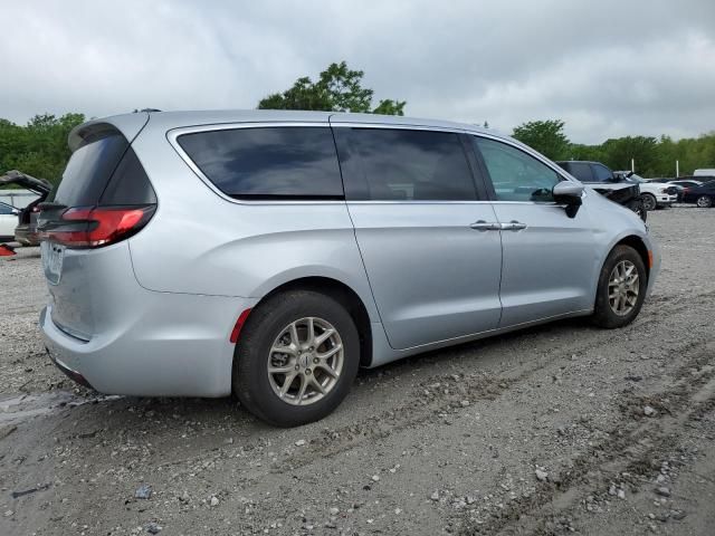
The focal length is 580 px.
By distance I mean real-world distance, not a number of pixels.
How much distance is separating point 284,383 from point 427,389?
3.56 feet

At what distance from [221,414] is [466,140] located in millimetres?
2491

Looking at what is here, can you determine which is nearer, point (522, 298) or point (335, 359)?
point (335, 359)

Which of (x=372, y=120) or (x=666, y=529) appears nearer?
(x=666, y=529)

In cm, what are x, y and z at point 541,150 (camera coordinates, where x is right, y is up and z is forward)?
(1598, 1025, 5072)

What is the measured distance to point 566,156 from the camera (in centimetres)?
5759

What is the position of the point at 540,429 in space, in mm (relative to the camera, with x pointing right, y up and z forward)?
(989, -874, 3158)

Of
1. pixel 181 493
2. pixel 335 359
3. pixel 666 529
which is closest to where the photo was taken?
pixel 666 529

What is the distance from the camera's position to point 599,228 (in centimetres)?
471

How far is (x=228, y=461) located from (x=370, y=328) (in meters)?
1.08

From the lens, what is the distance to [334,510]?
2508 mm

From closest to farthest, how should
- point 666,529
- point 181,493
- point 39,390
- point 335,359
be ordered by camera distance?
point 666,529
point 181,493
point 335,359
point 39,390

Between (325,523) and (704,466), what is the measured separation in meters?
1.78

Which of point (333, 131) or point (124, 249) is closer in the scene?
point (124, 249)

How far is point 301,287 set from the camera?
10.5ft

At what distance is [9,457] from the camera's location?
3141 mm

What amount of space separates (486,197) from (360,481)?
2.22m

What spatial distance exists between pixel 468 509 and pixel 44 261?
2.65 meters

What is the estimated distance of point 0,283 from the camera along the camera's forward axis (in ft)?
31.6

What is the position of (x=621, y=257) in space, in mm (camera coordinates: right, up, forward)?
(2214, 89, 4887)

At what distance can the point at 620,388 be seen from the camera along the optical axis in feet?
12.1

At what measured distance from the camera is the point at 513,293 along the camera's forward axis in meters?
4.17

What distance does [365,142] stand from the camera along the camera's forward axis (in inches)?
144
